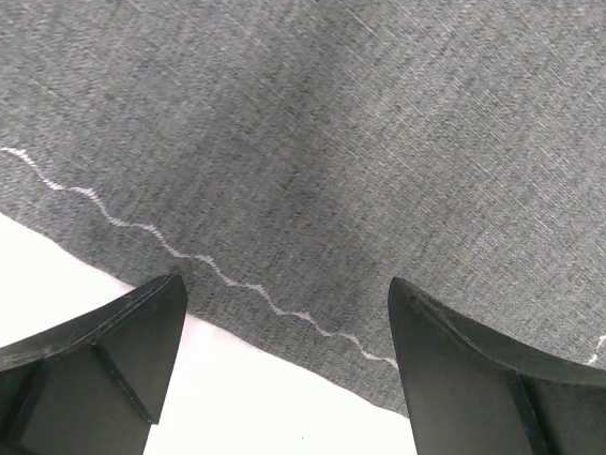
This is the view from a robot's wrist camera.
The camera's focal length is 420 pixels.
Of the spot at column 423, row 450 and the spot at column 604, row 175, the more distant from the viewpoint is the spot at column 604, row 175.
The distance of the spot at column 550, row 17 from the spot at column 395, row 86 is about 6.1 cm.
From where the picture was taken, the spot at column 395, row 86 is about 14.6 cm away.
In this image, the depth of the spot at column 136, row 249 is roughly 14.8 cm.
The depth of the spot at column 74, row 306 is 15.0 cm.
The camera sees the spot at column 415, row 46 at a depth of 14.3 cm.
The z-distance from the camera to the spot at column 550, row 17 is 14.7 cm.
